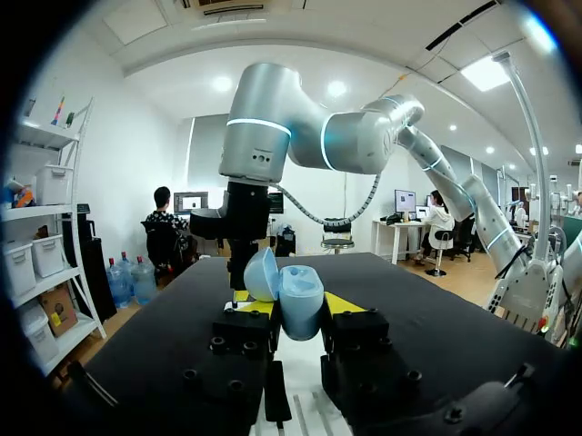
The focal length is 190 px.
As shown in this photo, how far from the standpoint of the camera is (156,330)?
210mm

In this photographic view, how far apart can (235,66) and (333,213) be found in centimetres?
248.4

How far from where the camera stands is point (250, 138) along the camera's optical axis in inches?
8.60

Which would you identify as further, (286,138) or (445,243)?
(445,243)

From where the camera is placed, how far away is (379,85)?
1.807m

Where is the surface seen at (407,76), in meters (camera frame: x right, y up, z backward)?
(1.224, 1.653, -1.446)

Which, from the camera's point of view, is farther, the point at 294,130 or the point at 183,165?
the point at 183,165

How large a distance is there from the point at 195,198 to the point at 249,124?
2803mm

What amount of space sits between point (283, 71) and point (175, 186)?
3.276 m

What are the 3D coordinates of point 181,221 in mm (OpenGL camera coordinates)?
(-1291, 7, -1798)

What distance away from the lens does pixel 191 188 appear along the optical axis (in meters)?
2.755

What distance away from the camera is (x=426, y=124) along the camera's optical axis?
248.5cm

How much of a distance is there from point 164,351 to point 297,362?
188 mm

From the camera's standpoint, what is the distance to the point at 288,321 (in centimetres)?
10.0

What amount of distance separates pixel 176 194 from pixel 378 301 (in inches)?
120.64

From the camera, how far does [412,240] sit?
2942 millimetres

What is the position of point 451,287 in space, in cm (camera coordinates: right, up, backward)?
(182.7, -79.5, -167.9)

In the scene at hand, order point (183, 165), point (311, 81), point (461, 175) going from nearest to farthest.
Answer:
point (311, 81)
point (183, 165)
point (461, 175)

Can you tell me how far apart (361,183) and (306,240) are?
1279mm

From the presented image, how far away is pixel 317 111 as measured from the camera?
265 mm

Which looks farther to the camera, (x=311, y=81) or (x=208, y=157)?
(x=208, y=157)

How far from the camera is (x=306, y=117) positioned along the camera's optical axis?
0.255 meters

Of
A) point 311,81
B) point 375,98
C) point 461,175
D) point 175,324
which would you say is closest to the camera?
point 175,324
